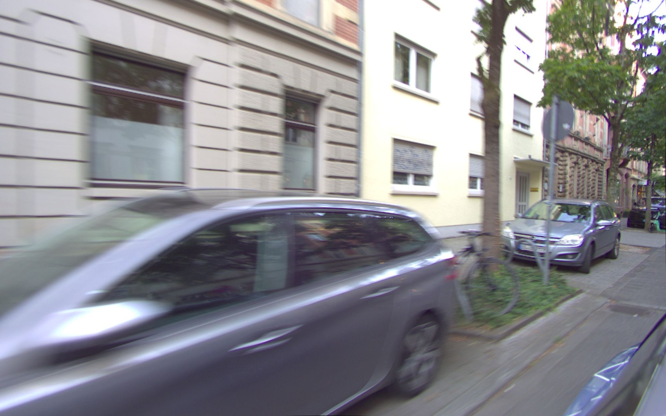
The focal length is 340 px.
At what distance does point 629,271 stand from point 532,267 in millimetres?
1937

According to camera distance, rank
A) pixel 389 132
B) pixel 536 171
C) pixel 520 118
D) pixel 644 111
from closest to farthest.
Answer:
pixel 389 132, pixel 644 111, pixel 520 118, pixel 536 171

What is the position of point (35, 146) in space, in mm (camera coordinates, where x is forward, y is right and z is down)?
(4558, -3881, -740)

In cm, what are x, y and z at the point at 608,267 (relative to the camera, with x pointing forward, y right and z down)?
(754, 613, 133)

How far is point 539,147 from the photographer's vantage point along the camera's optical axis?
16475mm

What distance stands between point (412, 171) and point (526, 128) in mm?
8304

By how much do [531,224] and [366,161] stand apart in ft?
12.9

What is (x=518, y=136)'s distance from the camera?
14.9 metres

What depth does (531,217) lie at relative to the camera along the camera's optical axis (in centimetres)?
803

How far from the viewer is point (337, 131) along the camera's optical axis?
7.83 meters

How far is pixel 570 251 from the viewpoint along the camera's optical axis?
6.78 metres

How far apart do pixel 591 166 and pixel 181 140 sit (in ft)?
83.2

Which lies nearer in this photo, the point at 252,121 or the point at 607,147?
the point at 252,121

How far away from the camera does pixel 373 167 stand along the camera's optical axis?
8934 mm

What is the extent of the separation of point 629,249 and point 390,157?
24.5 feet

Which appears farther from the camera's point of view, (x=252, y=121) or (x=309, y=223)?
(x=252, y=121)

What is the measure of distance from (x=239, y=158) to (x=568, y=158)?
774 inches

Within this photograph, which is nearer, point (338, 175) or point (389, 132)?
point (338, 175)

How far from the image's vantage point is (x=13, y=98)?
14.4ft

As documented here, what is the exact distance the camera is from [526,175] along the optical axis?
16614 millimetres

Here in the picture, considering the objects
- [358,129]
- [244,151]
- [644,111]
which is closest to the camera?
[244,151]

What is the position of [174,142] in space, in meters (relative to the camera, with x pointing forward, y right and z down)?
(6.01, -2.69, -1.03)

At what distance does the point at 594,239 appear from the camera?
7.25m
